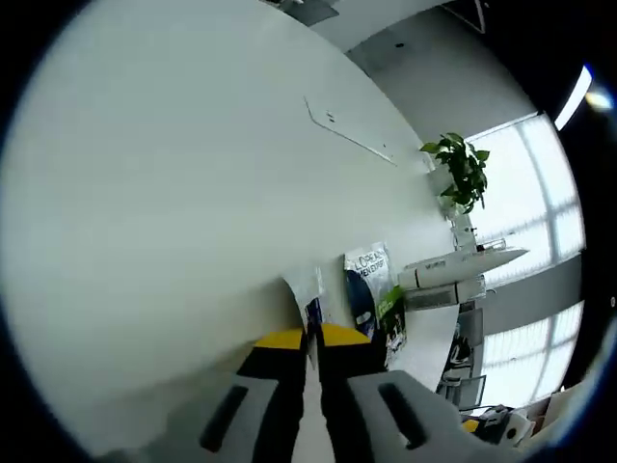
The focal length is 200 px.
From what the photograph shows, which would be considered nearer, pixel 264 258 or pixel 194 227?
pixel 194 227

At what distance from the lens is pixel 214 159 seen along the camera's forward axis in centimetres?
12.0

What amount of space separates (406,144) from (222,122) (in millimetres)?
727

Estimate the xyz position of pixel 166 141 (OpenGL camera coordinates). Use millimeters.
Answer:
(-93, 58, -95)

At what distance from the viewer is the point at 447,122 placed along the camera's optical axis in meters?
1.761

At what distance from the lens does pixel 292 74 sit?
228 millimetres

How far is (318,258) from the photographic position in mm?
163

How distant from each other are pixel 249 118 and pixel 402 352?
332 millimetres

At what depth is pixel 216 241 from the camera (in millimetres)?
109

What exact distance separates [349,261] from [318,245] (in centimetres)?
3.6

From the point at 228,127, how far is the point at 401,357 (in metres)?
0.330

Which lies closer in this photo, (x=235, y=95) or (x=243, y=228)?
(x=243, y=228)

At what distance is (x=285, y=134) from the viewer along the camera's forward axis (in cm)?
17.8

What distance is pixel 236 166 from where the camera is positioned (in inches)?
5.17

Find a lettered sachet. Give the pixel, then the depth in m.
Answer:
(370, 278), 0.199 m

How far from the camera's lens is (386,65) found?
2007 millimetres

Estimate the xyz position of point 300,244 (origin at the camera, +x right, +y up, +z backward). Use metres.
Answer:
(-0.009, -0.010, -0.154)

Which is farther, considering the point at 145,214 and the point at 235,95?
the point at 235,95
